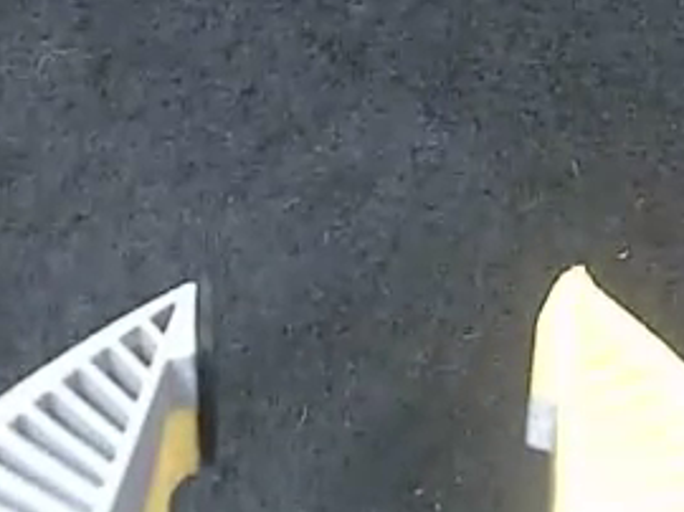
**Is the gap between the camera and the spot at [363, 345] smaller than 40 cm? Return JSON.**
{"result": true}

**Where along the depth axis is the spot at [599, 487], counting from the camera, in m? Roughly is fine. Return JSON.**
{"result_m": 0.10}

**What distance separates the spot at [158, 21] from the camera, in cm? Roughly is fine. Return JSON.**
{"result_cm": 22}

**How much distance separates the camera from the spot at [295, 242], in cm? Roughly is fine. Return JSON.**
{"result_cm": 21}

